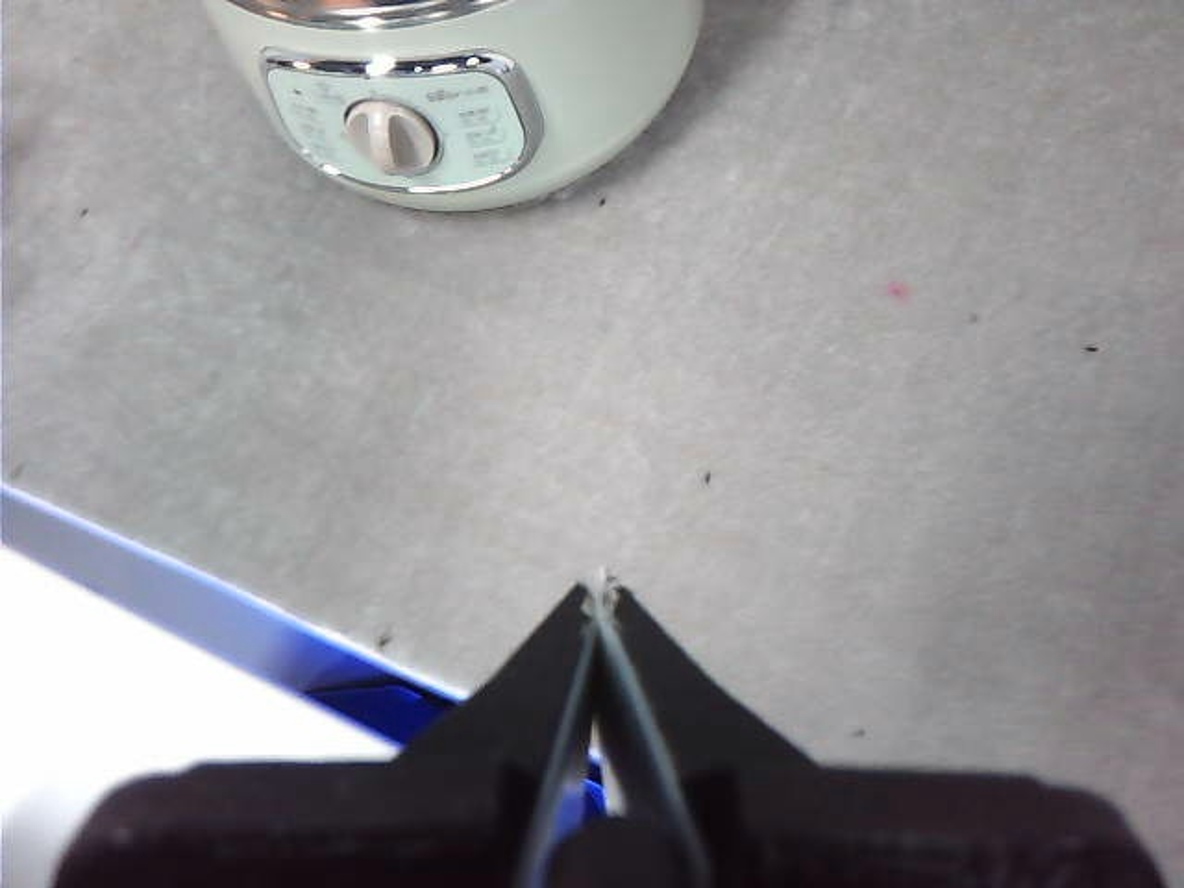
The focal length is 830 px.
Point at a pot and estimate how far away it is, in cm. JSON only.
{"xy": [555, 74], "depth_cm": 35.8}
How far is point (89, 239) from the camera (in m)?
0.469
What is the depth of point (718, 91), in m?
0.460
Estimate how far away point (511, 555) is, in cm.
38.0
